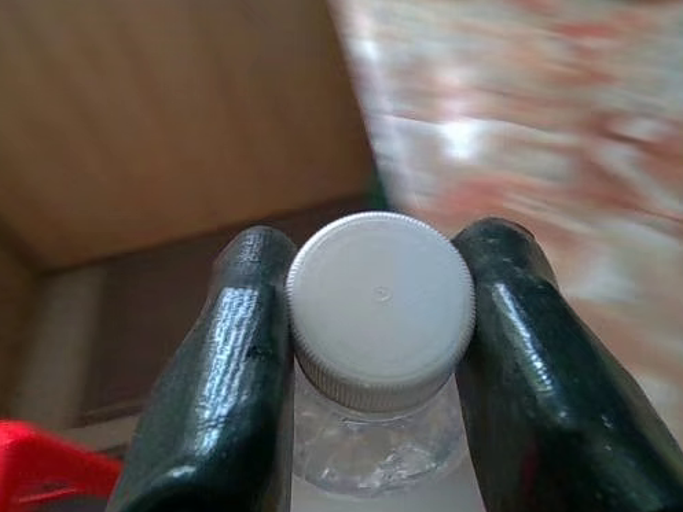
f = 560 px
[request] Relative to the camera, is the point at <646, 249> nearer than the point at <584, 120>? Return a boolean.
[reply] True
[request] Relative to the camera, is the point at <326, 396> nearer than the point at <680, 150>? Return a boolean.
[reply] True
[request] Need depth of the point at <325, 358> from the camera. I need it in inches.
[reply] About 3.0 inches.
